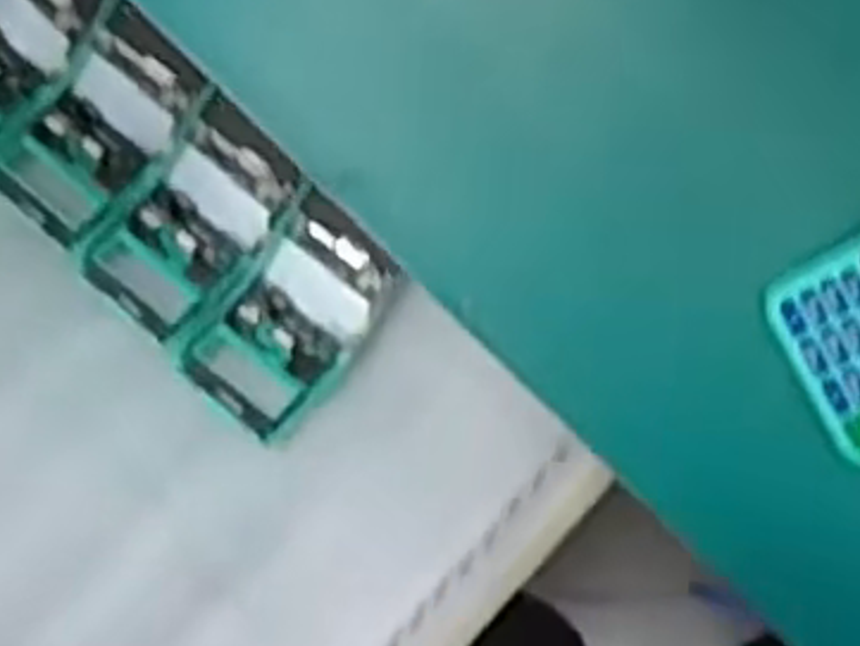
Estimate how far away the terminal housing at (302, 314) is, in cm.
80.9
